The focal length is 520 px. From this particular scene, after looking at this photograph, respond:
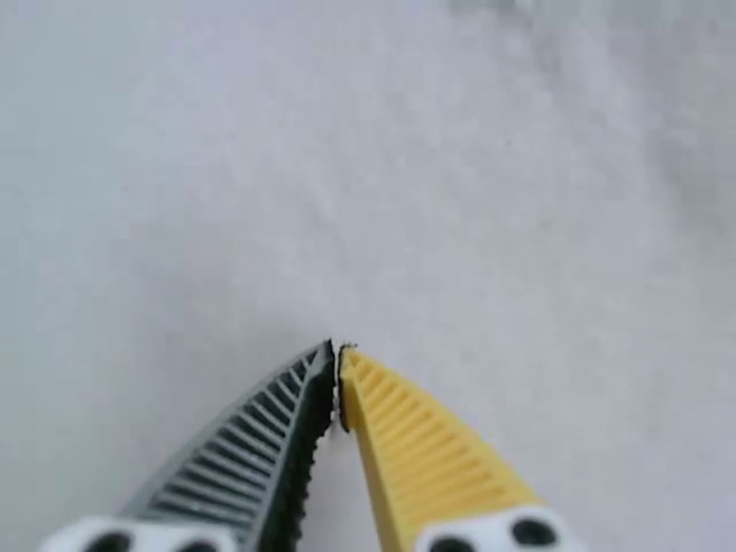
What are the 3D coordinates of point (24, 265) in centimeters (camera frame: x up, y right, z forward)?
(0.6, -16.1, 24.3)

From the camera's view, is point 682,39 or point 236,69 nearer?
point 682,39

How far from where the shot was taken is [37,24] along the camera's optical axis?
0.290 metres

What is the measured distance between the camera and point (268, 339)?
0.193 meters

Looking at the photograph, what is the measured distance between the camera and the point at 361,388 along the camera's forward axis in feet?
0.386

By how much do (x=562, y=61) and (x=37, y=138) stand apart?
0.251 meters

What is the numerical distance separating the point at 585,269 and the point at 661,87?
66 mm

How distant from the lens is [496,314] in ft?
0.554

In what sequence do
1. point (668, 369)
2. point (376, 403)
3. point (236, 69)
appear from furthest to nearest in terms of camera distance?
point (236, 69)
point (668, 369)
point (376, 403)

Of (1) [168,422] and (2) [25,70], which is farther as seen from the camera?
(2) [25,70]

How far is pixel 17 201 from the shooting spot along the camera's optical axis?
25.6cm

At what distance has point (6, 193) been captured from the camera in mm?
261

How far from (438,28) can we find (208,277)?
5.26 inches

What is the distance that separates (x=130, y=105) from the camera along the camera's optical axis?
249 millimetres

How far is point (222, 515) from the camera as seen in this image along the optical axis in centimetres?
7.9

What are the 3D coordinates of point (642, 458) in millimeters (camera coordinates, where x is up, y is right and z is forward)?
(-51, 77, 147)

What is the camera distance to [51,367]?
0.223 metres

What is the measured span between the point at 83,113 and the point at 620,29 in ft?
0.792

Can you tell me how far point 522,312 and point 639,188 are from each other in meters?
0.054

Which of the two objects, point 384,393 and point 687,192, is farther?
point 687,192

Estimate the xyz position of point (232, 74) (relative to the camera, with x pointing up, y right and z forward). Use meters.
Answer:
(0.091, -0.061, 0.232)

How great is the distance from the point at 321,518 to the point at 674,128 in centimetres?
16.8

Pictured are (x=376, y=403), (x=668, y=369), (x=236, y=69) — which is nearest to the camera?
(x=376, y=403)
